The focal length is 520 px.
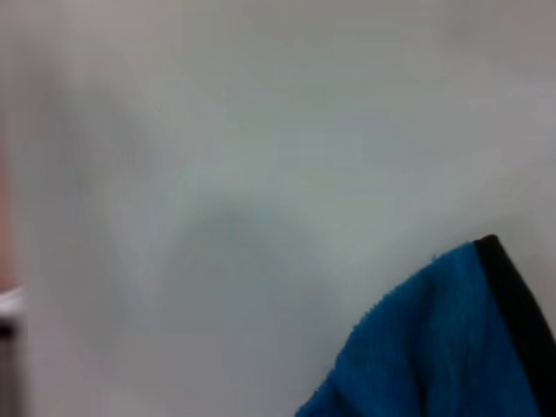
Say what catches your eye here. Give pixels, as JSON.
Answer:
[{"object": "blue rag", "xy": [443, 348]}]

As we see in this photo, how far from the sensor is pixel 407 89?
0.219 meters

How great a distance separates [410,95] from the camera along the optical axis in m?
0.218
